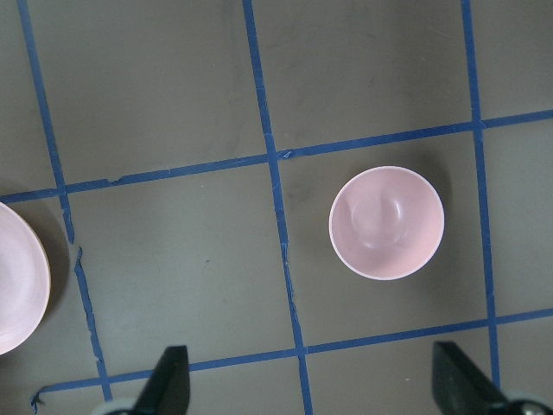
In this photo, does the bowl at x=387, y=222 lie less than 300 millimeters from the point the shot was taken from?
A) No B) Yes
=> A
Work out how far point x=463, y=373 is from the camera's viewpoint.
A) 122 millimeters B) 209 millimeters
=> A
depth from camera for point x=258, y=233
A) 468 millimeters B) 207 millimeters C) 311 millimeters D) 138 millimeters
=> A
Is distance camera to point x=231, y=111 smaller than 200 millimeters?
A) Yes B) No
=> B
